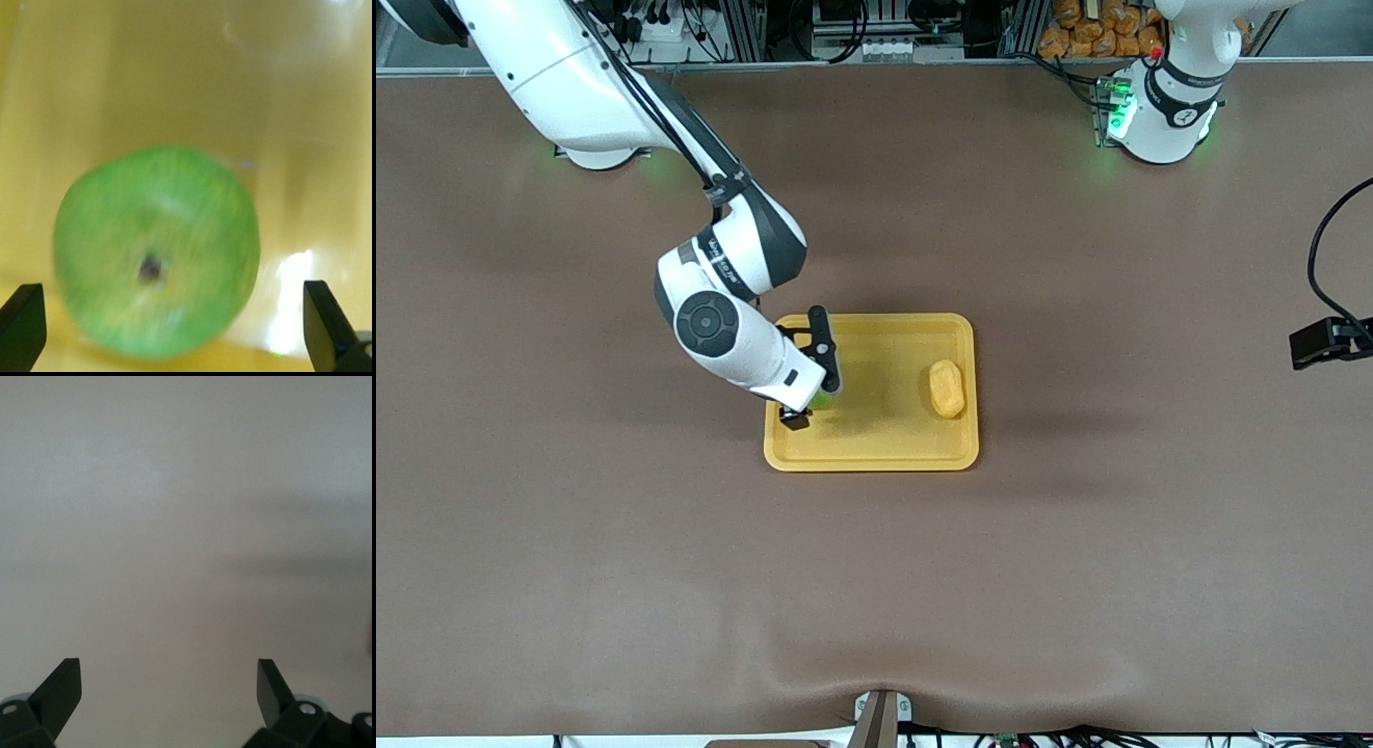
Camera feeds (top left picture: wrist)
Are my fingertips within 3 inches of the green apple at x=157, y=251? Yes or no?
Yes
